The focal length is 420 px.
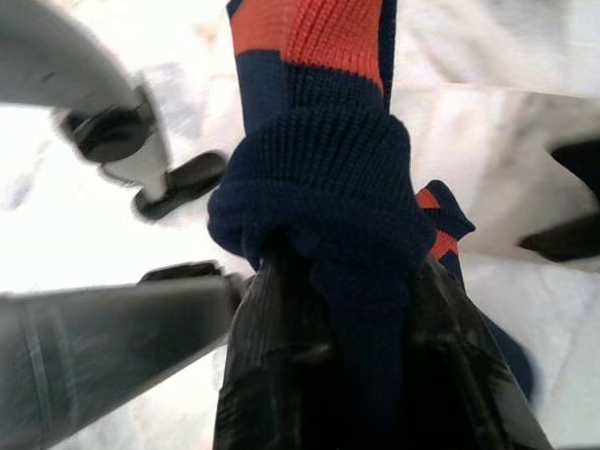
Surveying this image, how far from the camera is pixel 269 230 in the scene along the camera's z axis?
0.221 ft

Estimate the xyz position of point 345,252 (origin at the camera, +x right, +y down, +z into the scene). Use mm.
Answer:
(7, 4, 63)

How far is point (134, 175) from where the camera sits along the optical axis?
554 millimetres

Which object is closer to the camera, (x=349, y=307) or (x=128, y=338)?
(x=349, y=307)

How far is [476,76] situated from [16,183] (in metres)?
0.95

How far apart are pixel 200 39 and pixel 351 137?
899 millimetres

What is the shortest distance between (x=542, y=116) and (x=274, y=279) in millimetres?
849

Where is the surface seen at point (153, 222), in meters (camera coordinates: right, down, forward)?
(-0.280, -0.006, 0.801)

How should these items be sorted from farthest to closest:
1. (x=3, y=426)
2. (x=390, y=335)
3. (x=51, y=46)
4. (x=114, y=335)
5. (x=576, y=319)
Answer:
(x=576, y=319) > (x=51, y=46) > (x=114, y=335) > (x=3, y=426) > (x=390, y=335)

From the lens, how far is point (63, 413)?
21.6 cm

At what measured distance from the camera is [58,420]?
0.21 metres

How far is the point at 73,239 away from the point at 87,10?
1.697ft

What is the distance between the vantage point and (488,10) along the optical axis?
2.626 ft

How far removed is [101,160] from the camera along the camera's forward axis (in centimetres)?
47.2

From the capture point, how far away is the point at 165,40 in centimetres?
86.9

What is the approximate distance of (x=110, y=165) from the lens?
0.50 metres

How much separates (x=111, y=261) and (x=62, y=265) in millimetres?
106

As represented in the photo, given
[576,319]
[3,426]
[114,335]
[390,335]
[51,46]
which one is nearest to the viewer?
[390,335]

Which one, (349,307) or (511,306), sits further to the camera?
(511,306)

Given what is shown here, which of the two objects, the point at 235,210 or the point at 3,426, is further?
the point at 3,426

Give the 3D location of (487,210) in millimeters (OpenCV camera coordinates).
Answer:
(337, -27, 734)

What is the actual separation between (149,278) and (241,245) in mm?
364

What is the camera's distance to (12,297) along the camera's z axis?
0.22m
